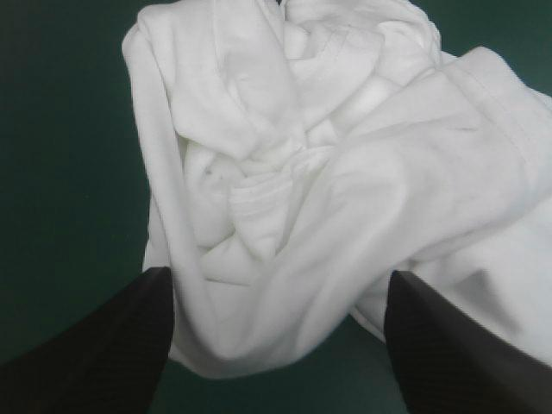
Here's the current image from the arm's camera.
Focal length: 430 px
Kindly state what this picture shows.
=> The picture shows a rumpled white cloth on a dark surface, with two dark gripper fingers in the foreground.
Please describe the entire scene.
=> A crumpled piece of white fabric, possibly a garment, lies in loose folds on a dark green surface. Two dark, blurred gripper fingers extend into view from the lower edge, one on the left and one on the right. The cloth continues beyond the right edge of the photo.
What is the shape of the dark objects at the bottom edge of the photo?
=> Elongated, with rounded tips.
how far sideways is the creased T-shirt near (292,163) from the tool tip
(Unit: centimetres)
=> right: 0.5
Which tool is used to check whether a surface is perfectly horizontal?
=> A spirit level.
